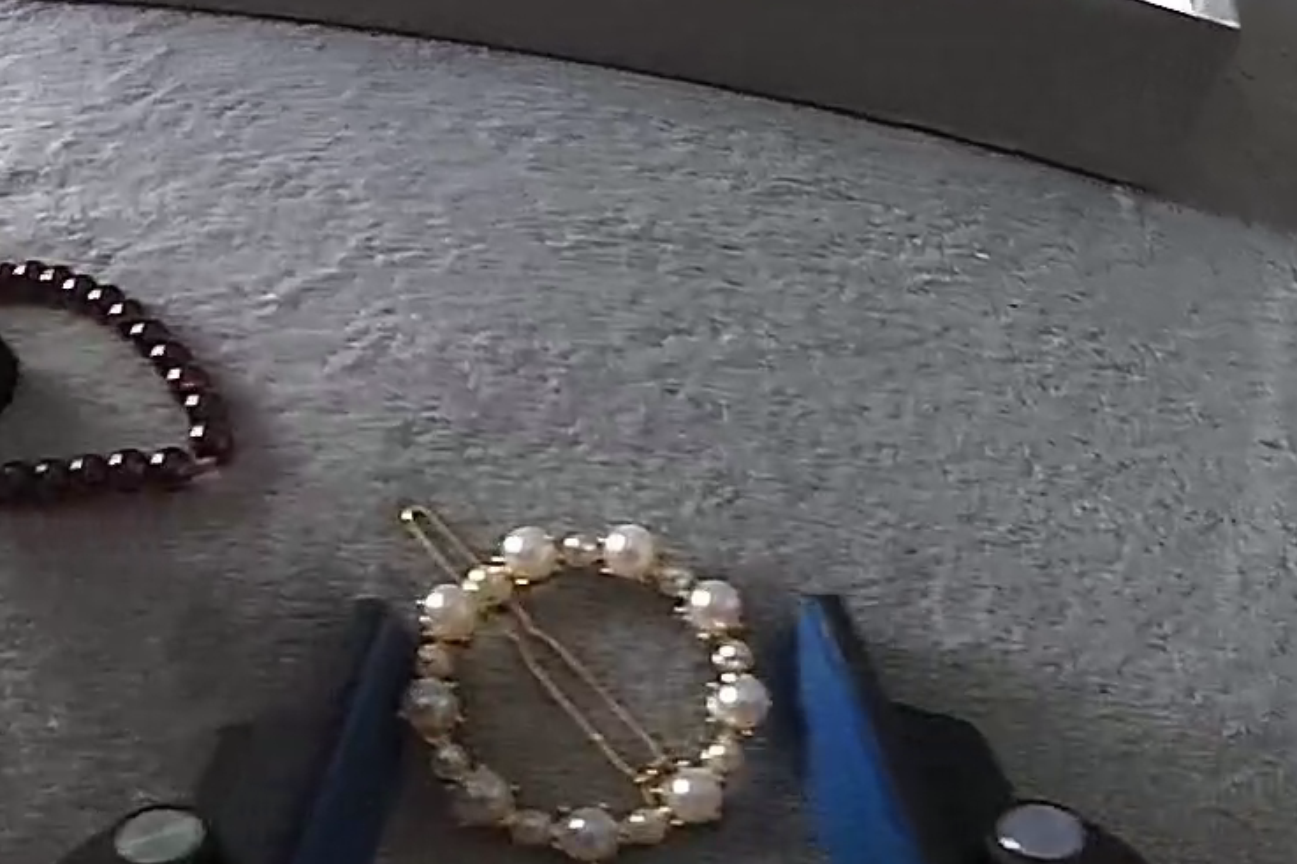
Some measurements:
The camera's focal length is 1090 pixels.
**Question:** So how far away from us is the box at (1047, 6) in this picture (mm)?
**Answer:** 157 mm

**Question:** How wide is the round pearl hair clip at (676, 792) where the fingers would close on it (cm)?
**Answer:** 3.8 cm

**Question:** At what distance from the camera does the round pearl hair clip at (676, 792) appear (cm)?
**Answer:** 10.5 cm

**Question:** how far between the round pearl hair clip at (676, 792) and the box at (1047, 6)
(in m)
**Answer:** 0.131 m

